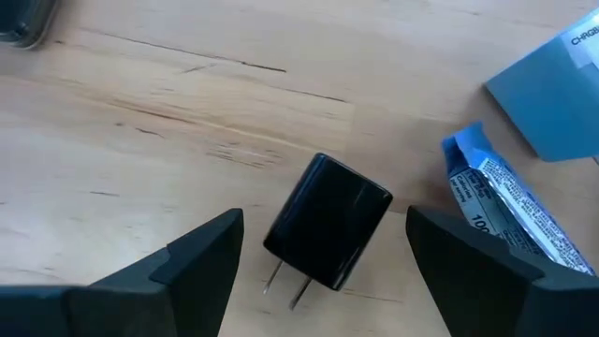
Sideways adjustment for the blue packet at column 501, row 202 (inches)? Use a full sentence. Lining my fingers up with the blue packet at column 501, row 202 takes a sideways move of 2.4 inches to the right.
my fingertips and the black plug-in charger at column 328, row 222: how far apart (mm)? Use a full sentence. Right now, the black plug-in charger at column 328, row 222 is 4 millimeters from the gripper tips.
